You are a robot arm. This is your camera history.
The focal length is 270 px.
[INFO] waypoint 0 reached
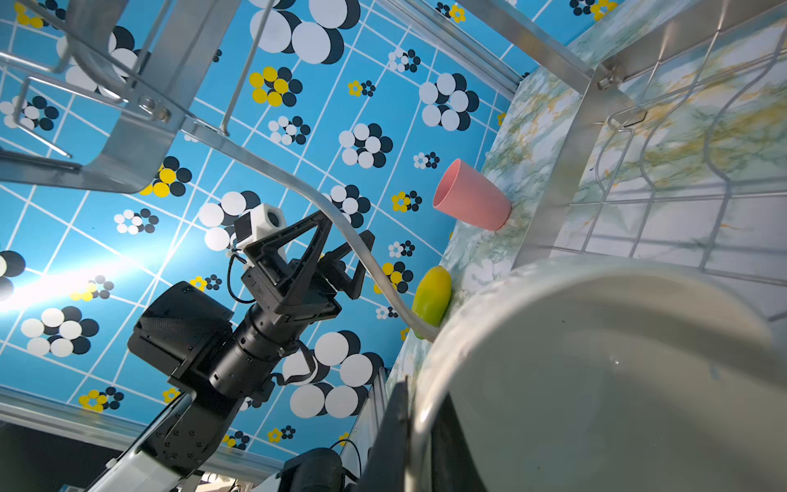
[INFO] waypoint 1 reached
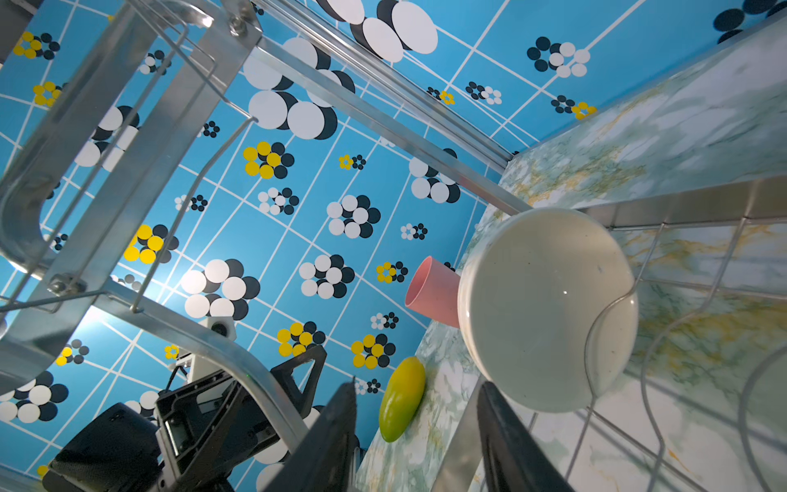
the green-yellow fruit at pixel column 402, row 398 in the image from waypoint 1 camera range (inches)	17
